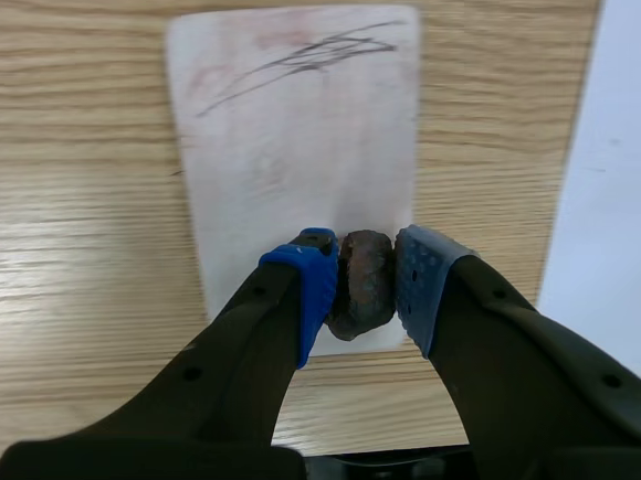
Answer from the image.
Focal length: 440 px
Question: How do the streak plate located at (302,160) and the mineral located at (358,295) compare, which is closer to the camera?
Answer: the streak plate

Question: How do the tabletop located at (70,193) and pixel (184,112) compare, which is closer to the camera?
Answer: pixel (184,112)

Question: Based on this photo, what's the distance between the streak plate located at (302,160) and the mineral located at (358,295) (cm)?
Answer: 4.5 centimetres

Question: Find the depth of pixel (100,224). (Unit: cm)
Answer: 12.5 centimetres

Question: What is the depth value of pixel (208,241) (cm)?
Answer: 11.3 centimetres

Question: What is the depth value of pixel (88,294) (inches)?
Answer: 5.3 inches

